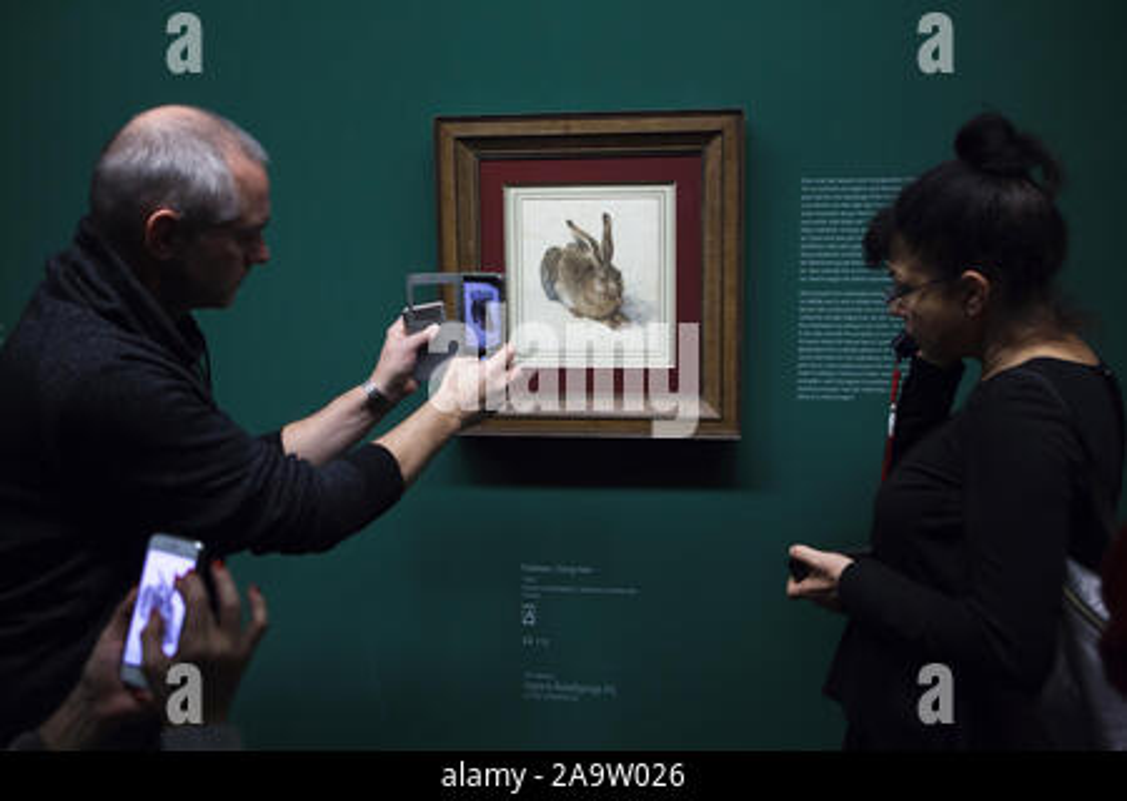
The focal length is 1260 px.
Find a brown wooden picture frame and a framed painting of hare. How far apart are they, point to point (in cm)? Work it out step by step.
Brown wooden picture frame: at (589, 158), depth: about 174.6 cm
Framed painting of hare: at (607, 264), depth: about 176.9 cm
Gap across the image: about 14.5 cm
Depth gap = 176.9 - 174.6 = 2.3 cm
Distance = sqrt(gap across the image^2 + depth gap^2) = sqrt(14.5^2 + 2.3^2) = 14.7 cm
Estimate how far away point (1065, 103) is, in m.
1.701
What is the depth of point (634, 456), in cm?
182.2
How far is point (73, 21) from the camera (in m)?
1.883
